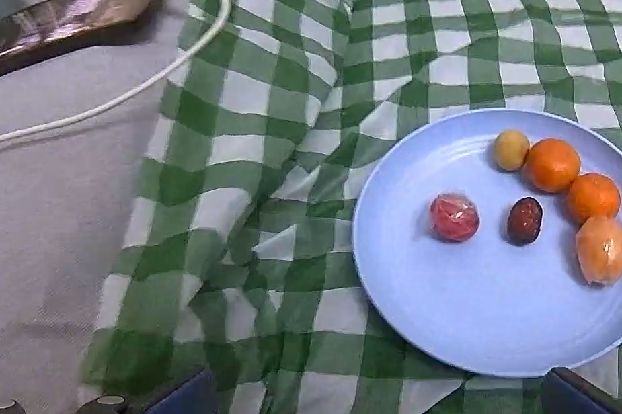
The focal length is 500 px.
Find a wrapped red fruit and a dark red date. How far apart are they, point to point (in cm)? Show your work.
Wrapped red fruit: pixel (454, 216), depth ≈ 30.5 cm
Dark red date: pixel (525, 220), depth ≈ 30.6 cm
Gap across the image ≈ 4.6 cm
Depth gap = 30.6 - 30.5 = 0.1 cm
Distance = √(gap across the image² + depth gap²) = √(4.6² + 0.1²) = 4.6 cm
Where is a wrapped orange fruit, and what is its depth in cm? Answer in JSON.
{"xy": [602, 249], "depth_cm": 27.9}
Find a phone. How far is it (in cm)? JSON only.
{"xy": [68, 20], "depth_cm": 25.9}
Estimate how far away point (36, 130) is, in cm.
21.2
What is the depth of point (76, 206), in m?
0.213
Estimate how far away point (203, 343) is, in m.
0.224
